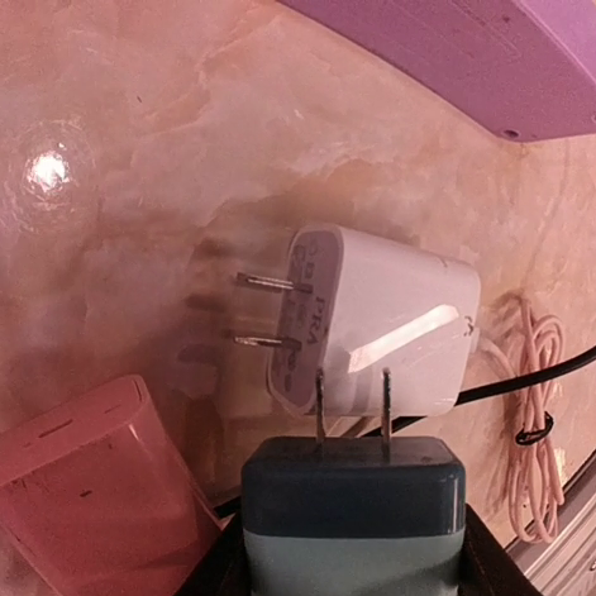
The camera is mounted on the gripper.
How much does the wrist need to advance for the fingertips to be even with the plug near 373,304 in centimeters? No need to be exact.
about 2 centimeters
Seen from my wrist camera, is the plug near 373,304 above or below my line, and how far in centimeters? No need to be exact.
up 5 centimeters
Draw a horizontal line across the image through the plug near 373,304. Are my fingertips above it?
no
